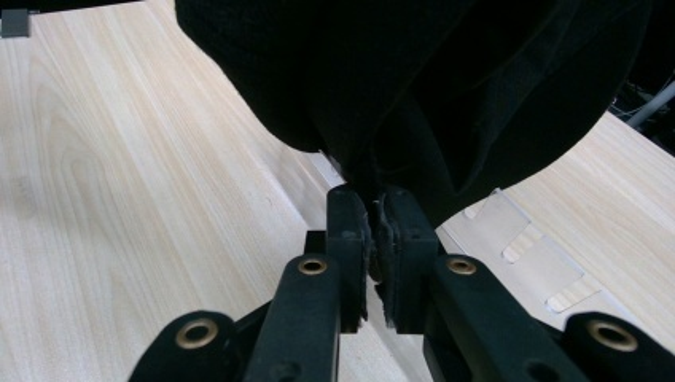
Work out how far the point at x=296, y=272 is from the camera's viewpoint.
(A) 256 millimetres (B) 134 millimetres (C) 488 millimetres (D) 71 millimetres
(D) 71 millimetres
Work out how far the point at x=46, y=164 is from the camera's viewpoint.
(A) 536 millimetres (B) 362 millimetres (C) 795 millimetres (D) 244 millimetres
(D) 244 millimetres
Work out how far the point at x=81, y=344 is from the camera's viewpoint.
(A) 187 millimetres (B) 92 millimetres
(A) 187 millimetres
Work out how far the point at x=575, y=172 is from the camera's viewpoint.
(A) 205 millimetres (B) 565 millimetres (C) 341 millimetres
(C) 341 millimetres
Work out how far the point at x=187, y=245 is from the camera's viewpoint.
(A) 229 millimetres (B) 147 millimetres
(A) 229 millimetres
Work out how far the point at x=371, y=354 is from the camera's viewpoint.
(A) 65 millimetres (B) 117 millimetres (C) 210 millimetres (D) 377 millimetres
(C) 210 millimetres
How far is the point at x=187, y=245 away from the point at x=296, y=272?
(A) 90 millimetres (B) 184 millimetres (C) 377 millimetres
(B) 184 millimetres
